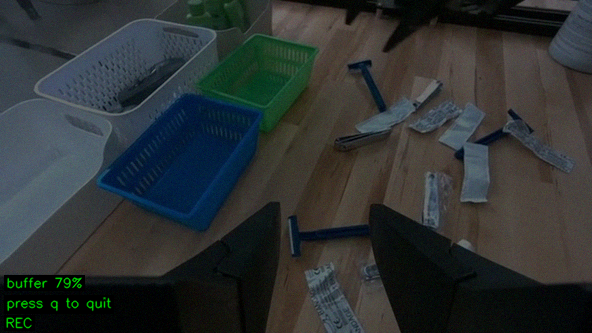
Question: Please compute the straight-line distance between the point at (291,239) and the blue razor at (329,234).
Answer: about 0.039 m

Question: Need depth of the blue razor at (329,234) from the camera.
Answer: about 0.303 m

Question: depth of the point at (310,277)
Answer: about 0.279 m

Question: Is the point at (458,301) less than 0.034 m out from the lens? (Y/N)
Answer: N

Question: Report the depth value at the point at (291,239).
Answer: about 0.293 m

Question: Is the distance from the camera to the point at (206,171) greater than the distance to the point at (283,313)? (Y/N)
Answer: Y

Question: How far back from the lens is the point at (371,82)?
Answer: about 0.450 m

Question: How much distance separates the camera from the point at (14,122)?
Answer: about 0.328 m

